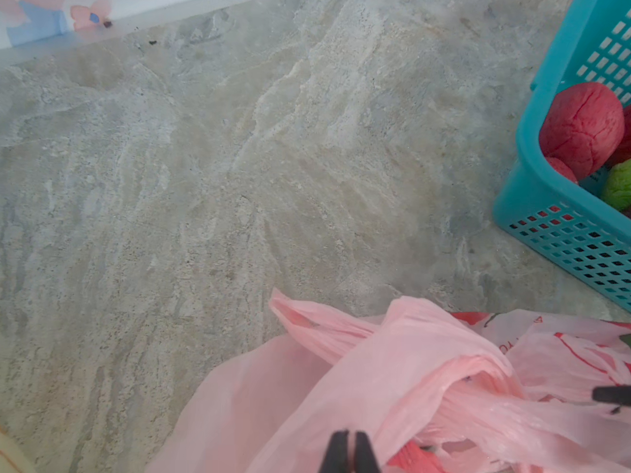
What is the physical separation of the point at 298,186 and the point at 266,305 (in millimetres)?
99

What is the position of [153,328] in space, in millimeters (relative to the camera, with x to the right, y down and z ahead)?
(-115, 63, 245)

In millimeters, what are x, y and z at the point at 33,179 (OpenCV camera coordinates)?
(-216, -40, 282)

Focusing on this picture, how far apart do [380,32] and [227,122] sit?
0.611 ft

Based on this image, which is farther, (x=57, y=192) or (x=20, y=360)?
(x=57, y=192)

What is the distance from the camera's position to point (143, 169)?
0.287 m

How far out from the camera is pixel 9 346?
0.240 metres

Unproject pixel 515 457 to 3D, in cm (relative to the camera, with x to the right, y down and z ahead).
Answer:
(7.9, 8.2, 11.5)

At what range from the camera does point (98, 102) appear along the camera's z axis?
0.307 m

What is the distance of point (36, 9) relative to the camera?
32.7cm

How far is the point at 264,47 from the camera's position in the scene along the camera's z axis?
336mm

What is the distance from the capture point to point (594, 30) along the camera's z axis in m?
0.295

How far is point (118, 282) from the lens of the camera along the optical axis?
25.6 cm

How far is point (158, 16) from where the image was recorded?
1.125ft

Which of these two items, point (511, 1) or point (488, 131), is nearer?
point (488, 131)

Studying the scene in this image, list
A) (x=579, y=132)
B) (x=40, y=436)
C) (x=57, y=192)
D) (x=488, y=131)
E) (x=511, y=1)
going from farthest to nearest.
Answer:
(x=511, y=1)
(x=488, y=131)
(x=57, y=192)
(x=579, y=132)
(x=40, y=436)

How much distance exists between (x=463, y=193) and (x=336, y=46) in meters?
0.188

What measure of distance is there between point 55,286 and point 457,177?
33.3 centimetres

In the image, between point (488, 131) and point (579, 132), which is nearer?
point (579, 132)

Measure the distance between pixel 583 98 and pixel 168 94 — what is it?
1.166ft

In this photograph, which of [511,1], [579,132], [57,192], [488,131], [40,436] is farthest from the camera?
[511,1]

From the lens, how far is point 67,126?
0.978ft

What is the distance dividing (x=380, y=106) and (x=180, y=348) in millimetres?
263
